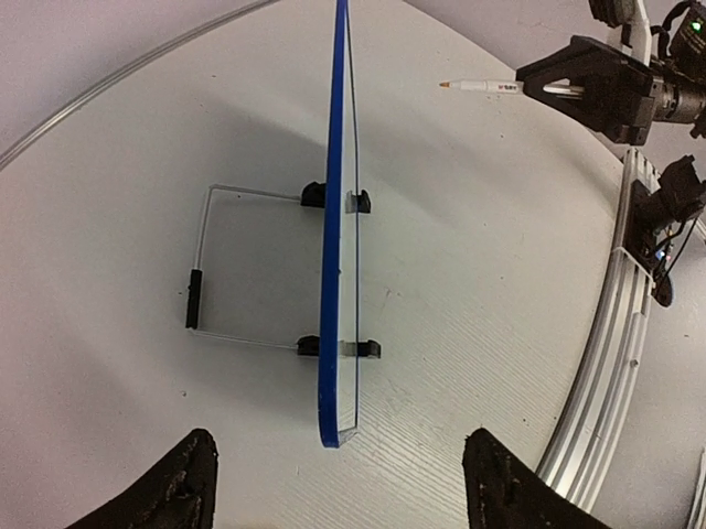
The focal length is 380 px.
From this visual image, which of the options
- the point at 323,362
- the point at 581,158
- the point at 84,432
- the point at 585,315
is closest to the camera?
the point at 323,362

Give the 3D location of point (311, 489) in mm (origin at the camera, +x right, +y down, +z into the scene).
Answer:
(-27, 198, 278)

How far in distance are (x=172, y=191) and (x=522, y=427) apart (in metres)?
0.448

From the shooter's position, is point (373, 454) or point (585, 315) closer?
point (373, 454)

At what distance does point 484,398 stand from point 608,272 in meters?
0.296

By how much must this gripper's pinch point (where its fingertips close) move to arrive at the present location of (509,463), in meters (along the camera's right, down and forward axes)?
(0.037, -0.005, -0.023)

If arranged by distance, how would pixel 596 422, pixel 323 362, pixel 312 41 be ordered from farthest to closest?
pixel 312 41, pixel 596 422, pixel 323 362

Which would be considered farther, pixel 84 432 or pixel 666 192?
pixel 666 192

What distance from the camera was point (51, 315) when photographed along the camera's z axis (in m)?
0.285

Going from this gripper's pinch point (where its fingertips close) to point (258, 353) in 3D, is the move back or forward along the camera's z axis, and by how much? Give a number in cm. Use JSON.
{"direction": "forward", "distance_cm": 22.6}

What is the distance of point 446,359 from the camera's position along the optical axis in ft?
1.162

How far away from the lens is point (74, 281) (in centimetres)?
30.4

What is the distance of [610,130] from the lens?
23.7 cm

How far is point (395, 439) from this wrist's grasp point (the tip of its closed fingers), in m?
0.250

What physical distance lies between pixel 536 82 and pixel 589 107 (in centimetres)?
5.5

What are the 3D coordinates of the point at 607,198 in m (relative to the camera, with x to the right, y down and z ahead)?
(0.453, -0.101, 0.533)

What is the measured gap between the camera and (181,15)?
1.576 ft

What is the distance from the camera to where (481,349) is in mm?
367

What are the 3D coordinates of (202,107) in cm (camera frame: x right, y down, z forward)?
(-17.7, -18.9, 42.4)

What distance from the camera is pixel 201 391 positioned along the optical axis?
294 mm

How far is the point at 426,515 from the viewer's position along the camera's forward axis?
0.285 meters

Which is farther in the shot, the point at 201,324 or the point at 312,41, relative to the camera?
the point at 312,41

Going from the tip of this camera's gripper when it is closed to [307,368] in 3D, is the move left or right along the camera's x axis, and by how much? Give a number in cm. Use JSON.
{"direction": "left", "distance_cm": 3.3}

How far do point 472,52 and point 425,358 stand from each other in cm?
58.8

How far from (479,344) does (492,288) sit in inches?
2.75

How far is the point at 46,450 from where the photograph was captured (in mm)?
234

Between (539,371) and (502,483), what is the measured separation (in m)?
0.364
